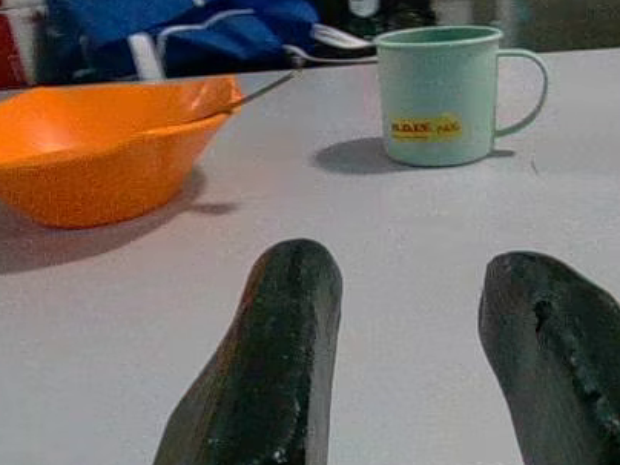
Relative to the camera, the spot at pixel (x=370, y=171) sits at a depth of 16.2 inches.
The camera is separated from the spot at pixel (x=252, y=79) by 29.9 inches.
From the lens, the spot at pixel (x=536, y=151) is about 16.1 inches away.
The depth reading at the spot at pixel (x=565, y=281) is 3.1 inches.
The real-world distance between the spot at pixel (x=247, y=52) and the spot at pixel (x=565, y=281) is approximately 31.8 inches.
